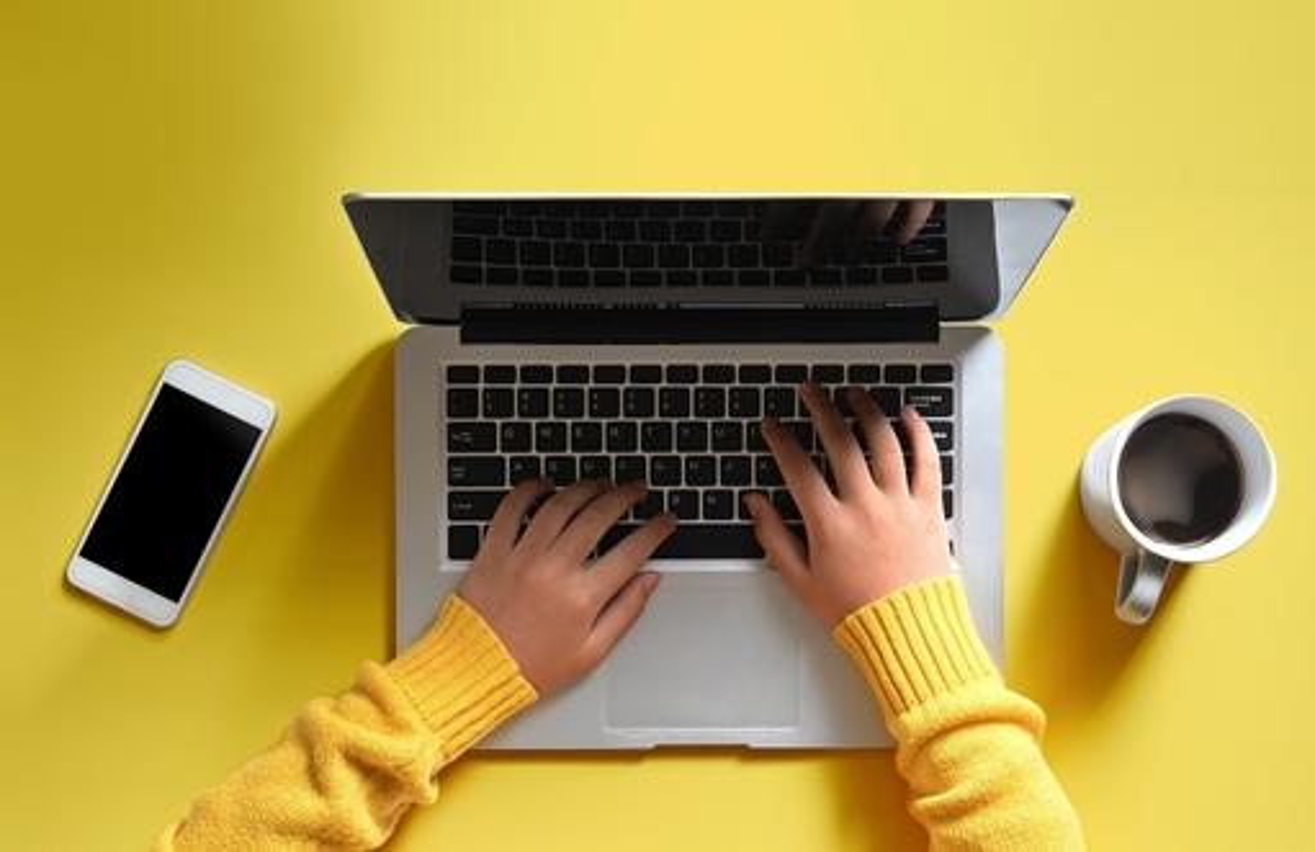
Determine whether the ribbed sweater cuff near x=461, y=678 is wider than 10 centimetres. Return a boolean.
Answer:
False
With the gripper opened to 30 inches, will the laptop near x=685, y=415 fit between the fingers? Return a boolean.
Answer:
True
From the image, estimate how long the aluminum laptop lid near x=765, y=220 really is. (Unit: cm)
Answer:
~33.1 centimetres
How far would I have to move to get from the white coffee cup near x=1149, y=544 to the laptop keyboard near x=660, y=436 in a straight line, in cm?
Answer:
~25.3 centimetres
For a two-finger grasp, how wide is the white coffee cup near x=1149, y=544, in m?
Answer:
~0.088 metres
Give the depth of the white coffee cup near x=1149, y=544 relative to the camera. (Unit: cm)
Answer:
~103.8 centimetres
